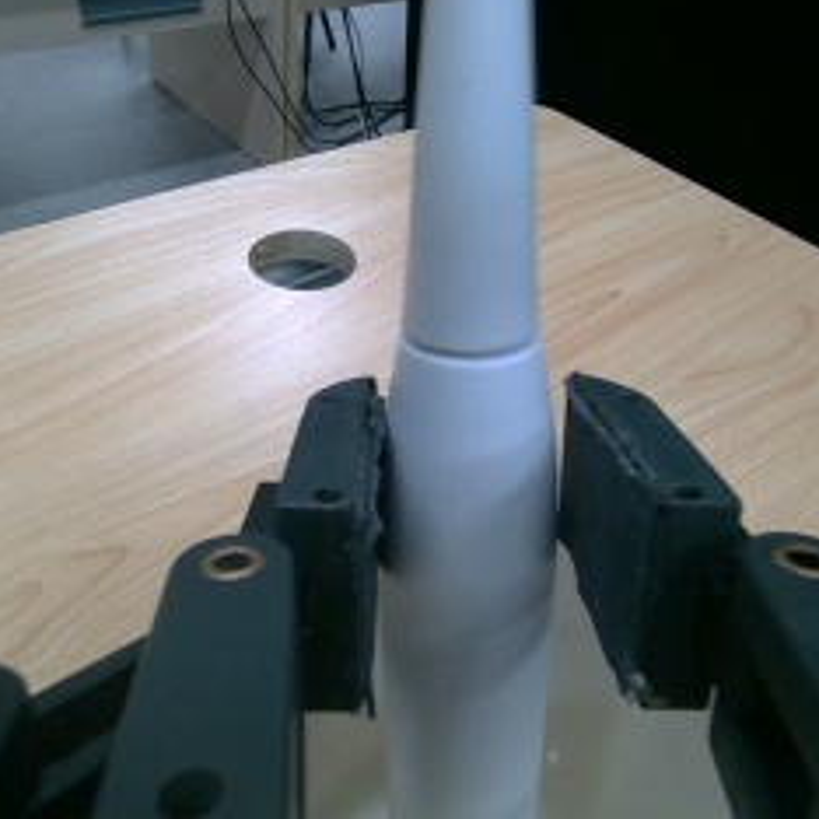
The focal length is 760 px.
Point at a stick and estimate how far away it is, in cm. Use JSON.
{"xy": [474, 243], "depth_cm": 8.9}
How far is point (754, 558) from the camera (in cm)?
7.1
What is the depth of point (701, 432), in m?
0.29
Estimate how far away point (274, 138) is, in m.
1.56
